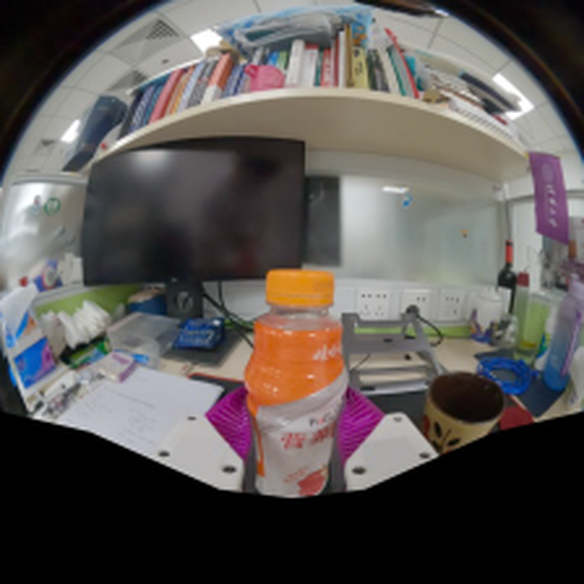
(1) Between the dark monitor located at (194, 212) and the orange drink bottle located at (298, 387), which is at greater depth?
Solution: The dark monitor.
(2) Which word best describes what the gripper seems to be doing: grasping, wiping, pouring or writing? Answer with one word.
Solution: Grasping
(3) The surface at (155, 147) and the surface at (157, 288): which of them is farther from the lens?
Solution: The surface at (157, 288).
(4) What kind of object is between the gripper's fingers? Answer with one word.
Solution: Bottle
(5) How much depth separates the brown cup located at (467, 408) from the surface at (183, 199)? Answer in centimeters.
Solution: 25.3cm.
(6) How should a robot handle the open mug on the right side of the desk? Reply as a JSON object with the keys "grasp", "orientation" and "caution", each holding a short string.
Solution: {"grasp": "close gently around the sides of the body", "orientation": "keep upright with the opening facing up", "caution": "move slowly, as it may contain liquid and could break if dropped"}
(7) what's the real distance the dark monitor located at (194, 212) to the brown cup located at (467, 408)
Answer in centimeters.
Solution: 55.8cm.
